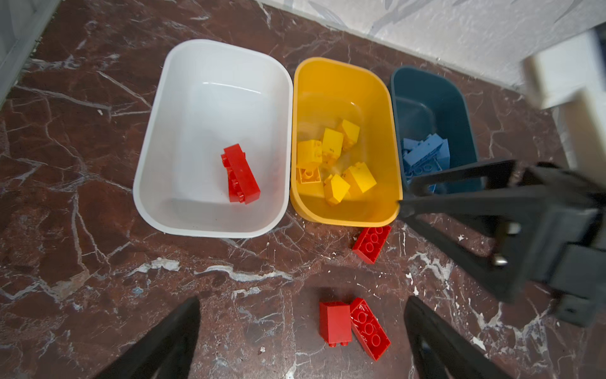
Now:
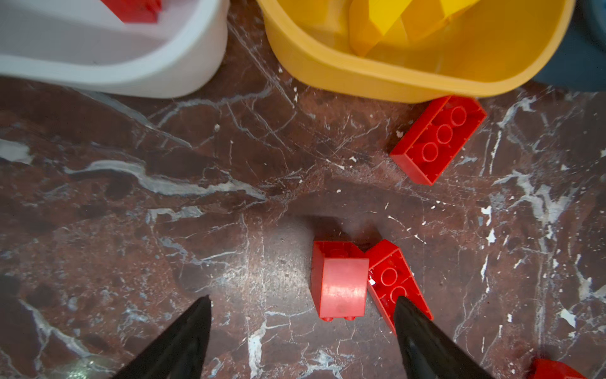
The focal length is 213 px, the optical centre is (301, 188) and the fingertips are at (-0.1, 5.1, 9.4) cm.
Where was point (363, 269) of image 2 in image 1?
[347, 311]
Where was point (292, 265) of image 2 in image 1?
[308, 319]
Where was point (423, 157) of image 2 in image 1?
[367, 250]
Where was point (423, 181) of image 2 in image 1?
[370, 262]
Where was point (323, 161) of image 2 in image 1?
[319, 256]
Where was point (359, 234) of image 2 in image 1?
[343, 296]
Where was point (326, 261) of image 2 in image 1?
[328, 308]
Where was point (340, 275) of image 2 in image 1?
[336, 316]
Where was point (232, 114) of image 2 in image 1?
[275, 236]
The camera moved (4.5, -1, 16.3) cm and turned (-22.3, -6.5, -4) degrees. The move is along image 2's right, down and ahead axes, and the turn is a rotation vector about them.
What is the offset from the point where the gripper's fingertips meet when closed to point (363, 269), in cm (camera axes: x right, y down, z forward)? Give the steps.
Same point in image 1: (347, 311)
Lens distortion: small, but non-square pixels can throw off triangulation
Depth ≈ 14.1 cm
Right of the camera ≈ 4.1 cm
Down from the camera ≈ 5.0 cm
From the fingertips = (right, down, depth) − fingertips = (4.1, 5.0, 14.1) − (-0.1, 5.1, 9.4) = (4.2, -0.1, 4.7) cm
Between the fingers? no
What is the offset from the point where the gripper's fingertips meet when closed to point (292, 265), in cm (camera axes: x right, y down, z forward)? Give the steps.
Same point in image 1: (308, 319)
Lens distortion: small, but non-square pixels can throw off triangulation
Depth ≈ 16.5 cm
Right of the camera ≈ -0.7 cm
Down from the camera ≈ 5.6 cm
From the fingertips = (right, down, depth) − fingertips = (-0.7, 5.6, 16.5) − (-0.1, 5.1, 9.4) = (-0.6, 0.5, 7.1) cm
Between the fingers? no
